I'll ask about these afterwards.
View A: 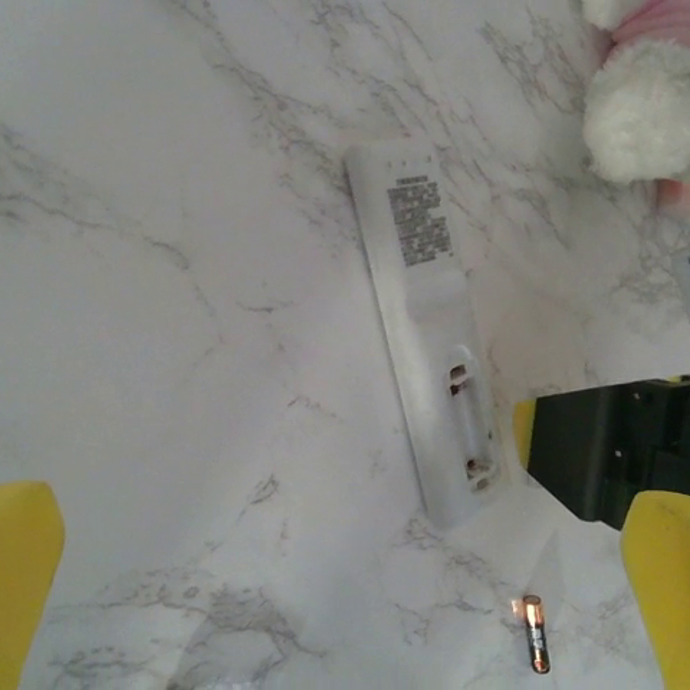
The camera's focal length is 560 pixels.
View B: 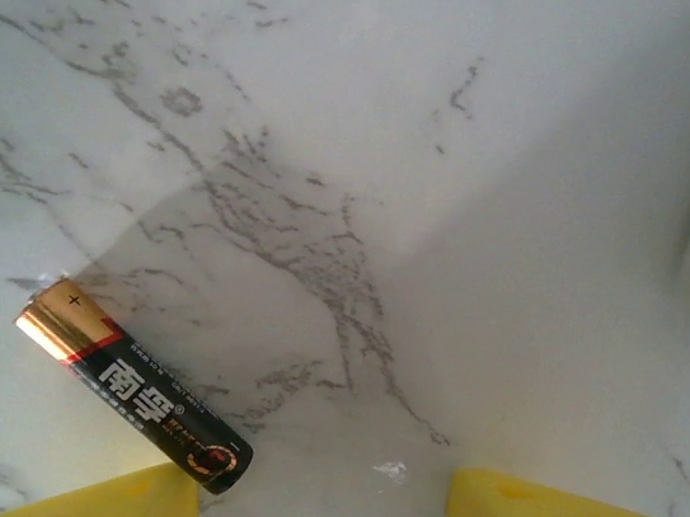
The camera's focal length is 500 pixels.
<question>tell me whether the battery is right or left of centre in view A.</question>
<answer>right</answer>
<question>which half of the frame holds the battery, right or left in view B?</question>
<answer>left</answer>
